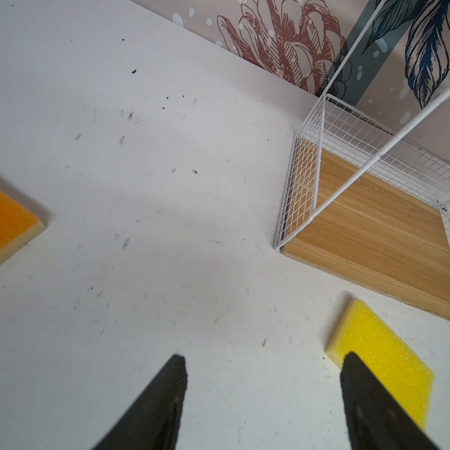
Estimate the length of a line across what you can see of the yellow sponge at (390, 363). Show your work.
Real size ≈ 12.1 cm
Edge pixels: (338, 324), (430, 393)
Size in pixels = sqrt((430 - 338)^2 + (393 - 324)^2) = 115 px
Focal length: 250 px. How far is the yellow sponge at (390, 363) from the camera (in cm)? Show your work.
Depth = focal length * real size / size in pixels = 250 * 12.1 / 115 = 26.3 cm
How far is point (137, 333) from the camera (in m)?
0.211
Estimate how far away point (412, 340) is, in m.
0.319
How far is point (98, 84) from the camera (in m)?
0.306
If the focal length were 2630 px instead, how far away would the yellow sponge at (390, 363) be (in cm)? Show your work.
Depth = focal length * real size / size in pixels = 2630 * 12.1 / 115 = 276.7 cm
